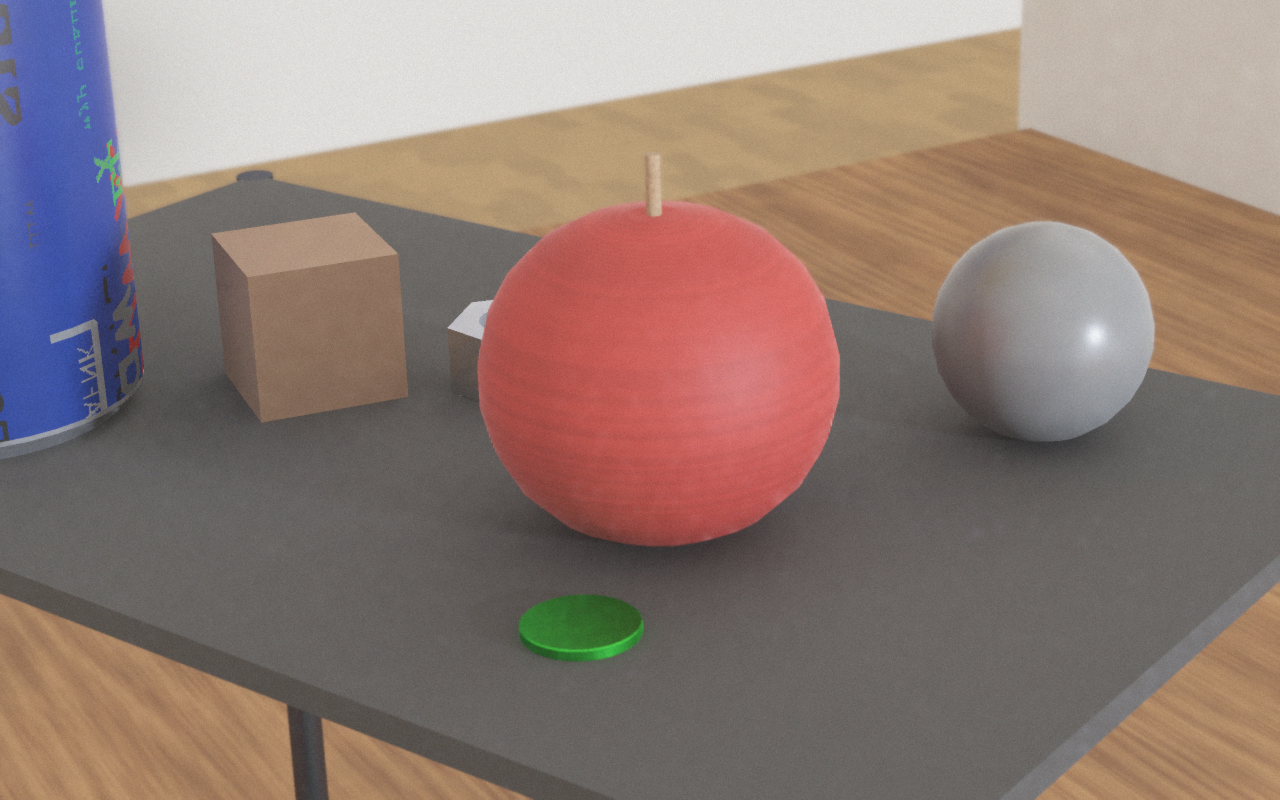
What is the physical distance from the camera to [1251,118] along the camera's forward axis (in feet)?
4.52

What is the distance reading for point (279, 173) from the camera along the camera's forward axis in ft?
15.22

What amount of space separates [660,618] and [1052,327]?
0.09 meters

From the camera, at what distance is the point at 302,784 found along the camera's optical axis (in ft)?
2.24

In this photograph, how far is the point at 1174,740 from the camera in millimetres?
841

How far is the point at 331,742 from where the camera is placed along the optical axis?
857mm

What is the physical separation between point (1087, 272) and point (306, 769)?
331 mm

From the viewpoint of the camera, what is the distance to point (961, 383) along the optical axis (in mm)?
435

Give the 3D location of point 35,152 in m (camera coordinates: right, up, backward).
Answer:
(-0.108, 0.044, -0.436)

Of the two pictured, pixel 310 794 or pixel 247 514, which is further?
pixel 310 794

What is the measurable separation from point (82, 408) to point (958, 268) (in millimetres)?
164

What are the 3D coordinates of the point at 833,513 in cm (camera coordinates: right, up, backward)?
(3.3, -2.0, -42.1)

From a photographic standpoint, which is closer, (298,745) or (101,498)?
(101,498)

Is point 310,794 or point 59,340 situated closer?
point 59,340

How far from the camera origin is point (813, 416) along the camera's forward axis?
0.39 metres

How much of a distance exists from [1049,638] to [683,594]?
5.9cm

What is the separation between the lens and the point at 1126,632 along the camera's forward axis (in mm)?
377
